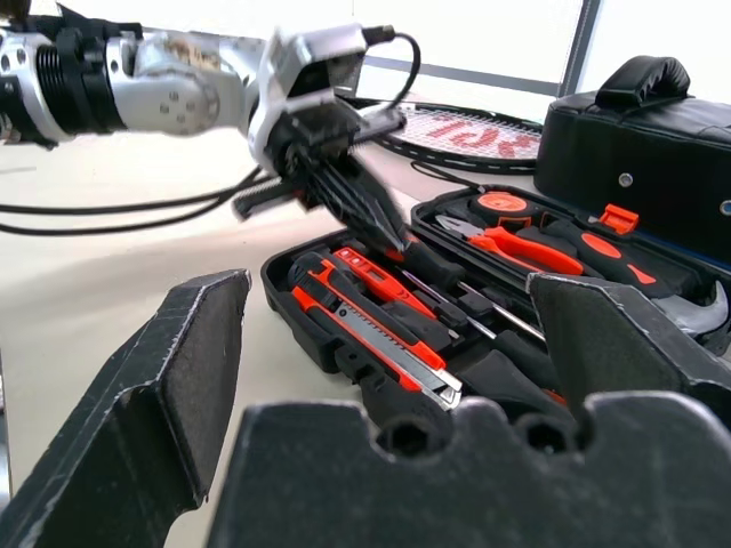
Pixel (665, 270) appears at a camera distance of 35 cm.
Between pixel (215, 416) and pixel (149, 75), the one that lies farther from the camera is pixel (149, 75).
Along the camera's viewing axis, pixel (691, 159) is 40 cm out.
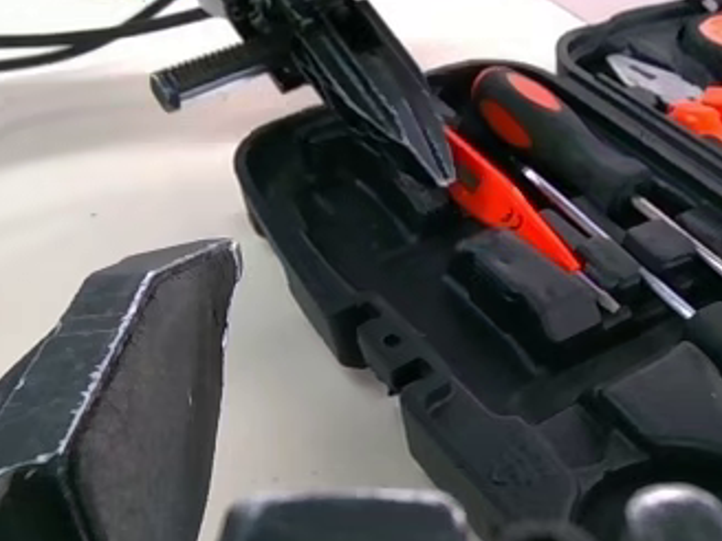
Pixel (221, 225) appears at a camera distance of 33 cm.
Between pixel (439, 535) and pixel (139, 385), the one that lies farther from the camera is pixel (139, 385).
Along the camera's viewing axis, pixel (335, 144) is 33 cm out.
